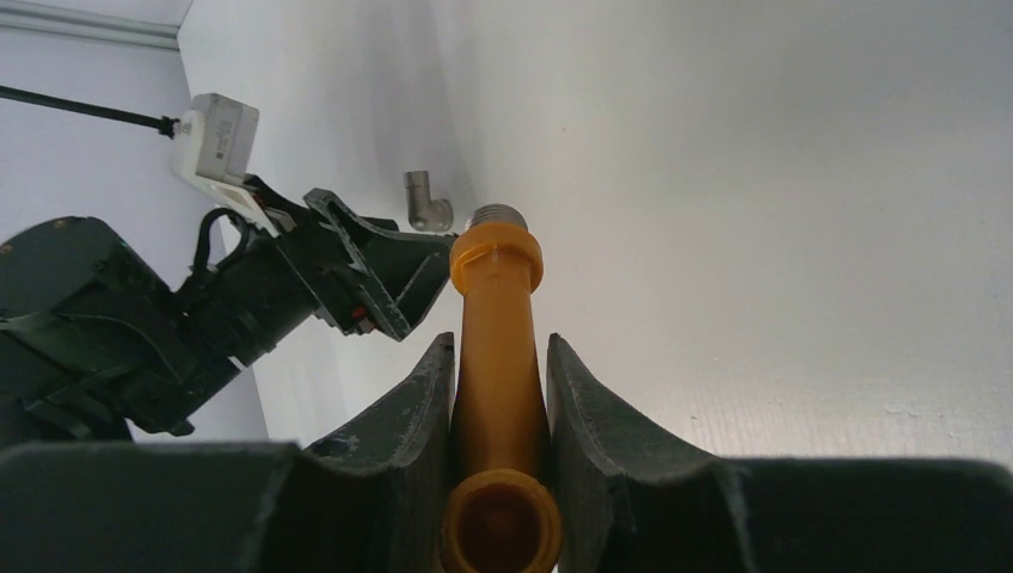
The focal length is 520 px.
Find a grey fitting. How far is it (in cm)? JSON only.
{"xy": [430, 214], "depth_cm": 39.6}
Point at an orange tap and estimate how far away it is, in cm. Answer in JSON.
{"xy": [501, 518], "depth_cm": 9.1}
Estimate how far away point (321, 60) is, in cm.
49.2
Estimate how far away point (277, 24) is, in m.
0.542
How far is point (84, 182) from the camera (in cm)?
72.5
